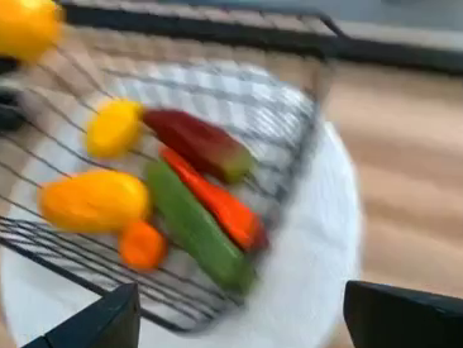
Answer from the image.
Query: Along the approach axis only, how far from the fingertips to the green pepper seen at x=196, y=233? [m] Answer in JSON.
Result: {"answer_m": 0.222}
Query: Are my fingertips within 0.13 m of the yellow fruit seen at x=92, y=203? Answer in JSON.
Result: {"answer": false}
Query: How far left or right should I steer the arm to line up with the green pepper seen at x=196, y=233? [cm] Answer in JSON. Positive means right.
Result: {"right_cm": -2.1}
